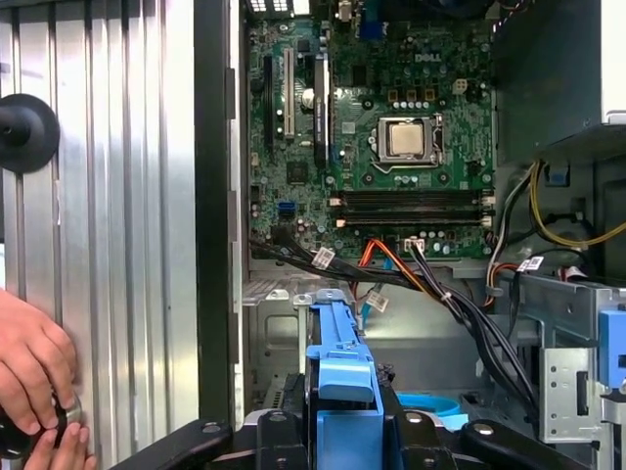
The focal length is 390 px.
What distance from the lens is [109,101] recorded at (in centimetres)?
41.0

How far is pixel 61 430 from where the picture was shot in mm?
391

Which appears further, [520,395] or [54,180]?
[54,180]

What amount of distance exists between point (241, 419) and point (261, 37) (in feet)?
1.142

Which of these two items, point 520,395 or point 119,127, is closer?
point 520,395

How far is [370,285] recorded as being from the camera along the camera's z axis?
349 millimetres

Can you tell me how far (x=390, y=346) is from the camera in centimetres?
40.6

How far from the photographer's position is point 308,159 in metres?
0.389

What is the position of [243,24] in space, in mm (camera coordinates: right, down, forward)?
(-69, -211, 378)

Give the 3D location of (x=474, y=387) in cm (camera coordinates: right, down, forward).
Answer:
(17.0, 15.5, 40.3)

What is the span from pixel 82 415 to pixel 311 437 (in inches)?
15.87

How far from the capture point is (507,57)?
0.371 meters

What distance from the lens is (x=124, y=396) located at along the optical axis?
412 millimetres

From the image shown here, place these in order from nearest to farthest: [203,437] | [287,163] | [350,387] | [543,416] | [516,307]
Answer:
[203,437], [350,387], [543,416], [516,307], [287,163]

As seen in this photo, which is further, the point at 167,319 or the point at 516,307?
the point at 167,319

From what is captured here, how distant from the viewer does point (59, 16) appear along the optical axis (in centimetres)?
41.0

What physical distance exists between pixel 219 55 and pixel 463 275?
0.987 ft

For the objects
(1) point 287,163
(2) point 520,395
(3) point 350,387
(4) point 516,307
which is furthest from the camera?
(1) point 287,163

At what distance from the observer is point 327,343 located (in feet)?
0.546

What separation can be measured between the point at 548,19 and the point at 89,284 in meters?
0.492

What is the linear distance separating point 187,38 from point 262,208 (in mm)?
201

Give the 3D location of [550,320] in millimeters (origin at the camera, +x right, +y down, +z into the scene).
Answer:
(180, 61, 291)

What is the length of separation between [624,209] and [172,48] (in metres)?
0.475
